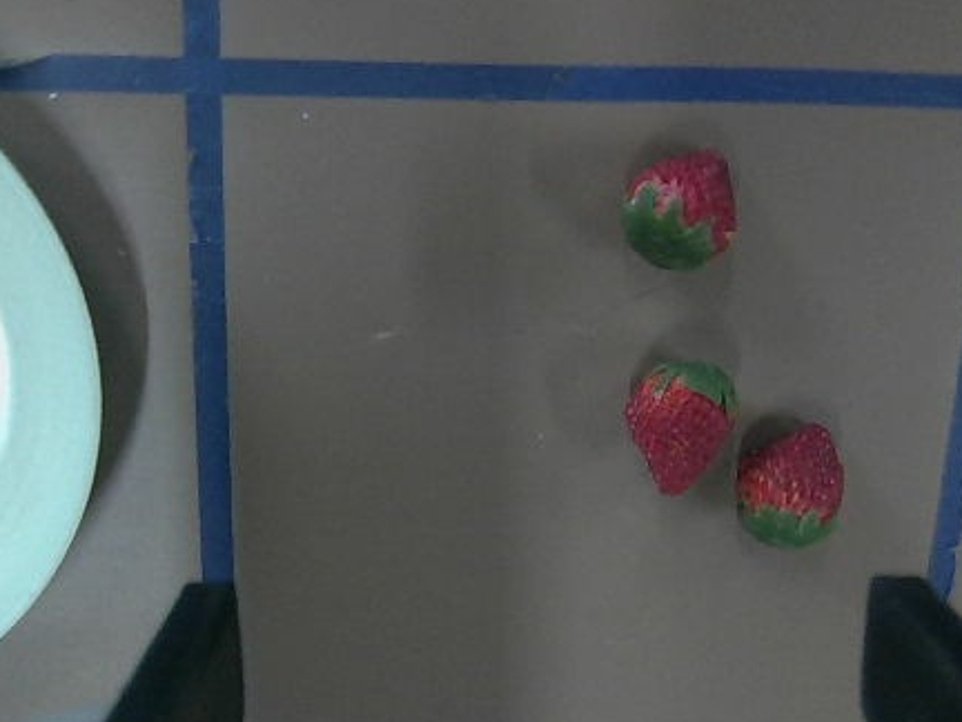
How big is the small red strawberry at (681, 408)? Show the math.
True size: about 3.2 cm
Edge pixels: (660, 365), (710, 465)
Size in pixels = sqrt((710 - 660)^2 + (465 - 365)^2) = 112 px
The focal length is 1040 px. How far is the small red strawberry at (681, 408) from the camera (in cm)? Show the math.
Distance from the camera = focal length * true size / size in pixels = 1040 * 3.2 / 112 = 29.7 cm
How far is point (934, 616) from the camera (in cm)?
13.0
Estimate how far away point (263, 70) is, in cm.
28.8
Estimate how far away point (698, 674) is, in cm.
35.0
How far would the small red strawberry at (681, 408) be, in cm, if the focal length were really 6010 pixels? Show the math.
Distance from the camera = focal length * true size / size in pixels = 6010 * 3.2 / 112 = 171.7 cm
